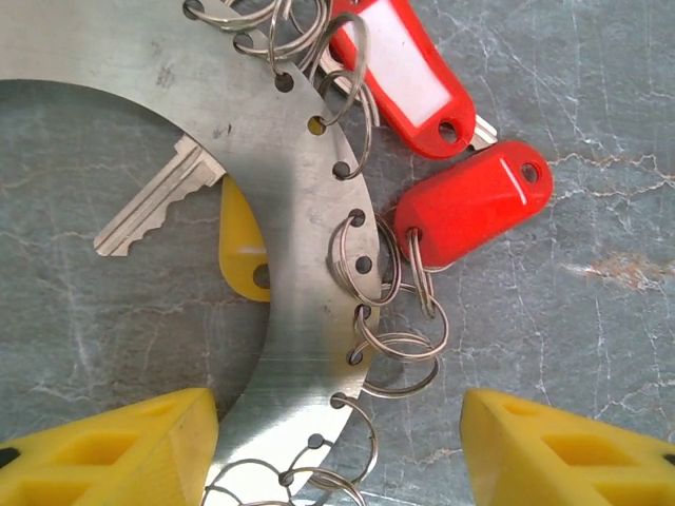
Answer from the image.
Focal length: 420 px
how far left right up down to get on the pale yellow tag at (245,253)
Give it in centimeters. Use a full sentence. The gripper is lined up with the pale yellow tag at (245,253) once it moves 2.2 cm left and 2.9 cm up.
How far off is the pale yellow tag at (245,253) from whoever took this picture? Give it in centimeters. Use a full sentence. The pale yellow tag at (245,253) lies at roughly 9.8 cm from the camera.
